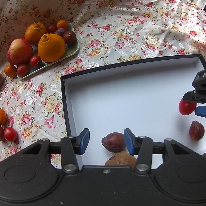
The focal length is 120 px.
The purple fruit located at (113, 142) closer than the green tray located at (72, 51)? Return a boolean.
true
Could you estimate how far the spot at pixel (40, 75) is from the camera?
27 centimeters
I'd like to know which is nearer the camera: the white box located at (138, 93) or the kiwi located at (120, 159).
the kiwi
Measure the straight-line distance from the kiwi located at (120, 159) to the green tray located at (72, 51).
26 centimeters
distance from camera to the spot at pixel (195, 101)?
14 centimeters
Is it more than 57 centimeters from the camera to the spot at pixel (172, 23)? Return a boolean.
false
